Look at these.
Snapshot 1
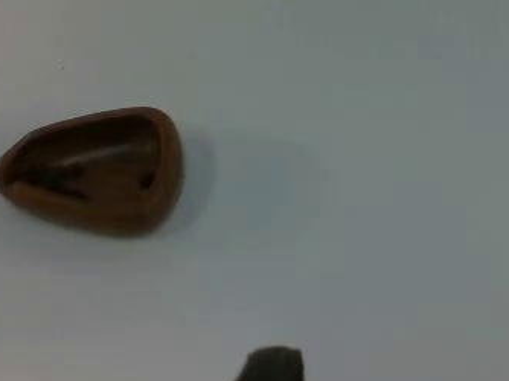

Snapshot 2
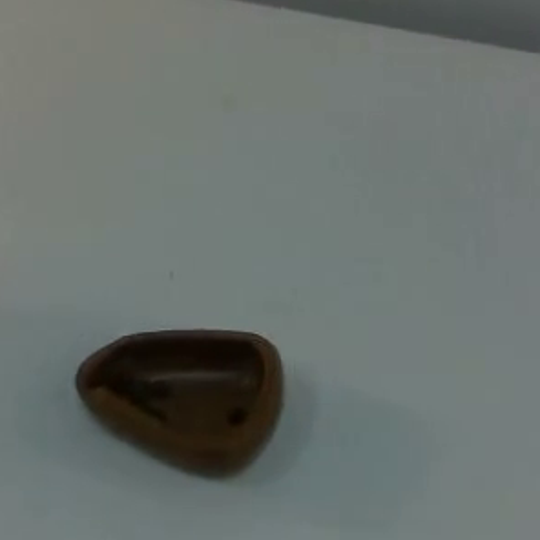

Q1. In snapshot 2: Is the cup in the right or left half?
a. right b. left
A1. b.

